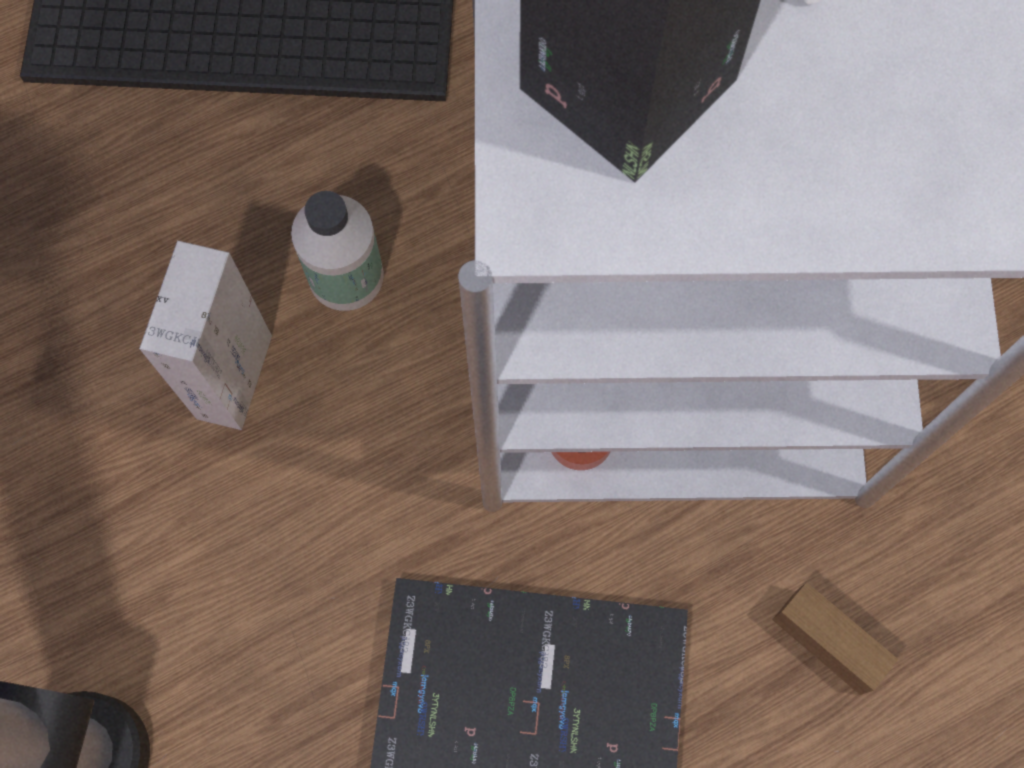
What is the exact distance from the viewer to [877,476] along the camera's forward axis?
960mm

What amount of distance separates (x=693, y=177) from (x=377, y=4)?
24.08 inches

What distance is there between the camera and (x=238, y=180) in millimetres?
1107

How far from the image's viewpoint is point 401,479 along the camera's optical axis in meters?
1.03

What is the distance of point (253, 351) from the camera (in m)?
1.02

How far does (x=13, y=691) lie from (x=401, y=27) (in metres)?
0.62

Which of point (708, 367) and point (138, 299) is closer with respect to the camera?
point (708, 367)

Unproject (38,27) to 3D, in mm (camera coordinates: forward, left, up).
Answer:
(1132, 400, 301)

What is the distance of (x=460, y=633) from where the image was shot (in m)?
0.97

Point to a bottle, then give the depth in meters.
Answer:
[338,251], 0.981 meters

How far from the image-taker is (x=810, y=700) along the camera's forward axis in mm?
978

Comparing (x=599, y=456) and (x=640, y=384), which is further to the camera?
(x=599, y=456)

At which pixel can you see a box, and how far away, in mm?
[207,335], 901 mm

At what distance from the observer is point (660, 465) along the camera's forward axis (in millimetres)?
1023

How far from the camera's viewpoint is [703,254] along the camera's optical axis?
23.41 inches

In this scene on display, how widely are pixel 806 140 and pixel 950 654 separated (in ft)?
1.72

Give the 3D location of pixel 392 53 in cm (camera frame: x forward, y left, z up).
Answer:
(112.7, 10.1, 27.8)

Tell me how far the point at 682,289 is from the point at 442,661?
0.36m

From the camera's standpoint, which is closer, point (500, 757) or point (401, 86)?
point (500, 757)
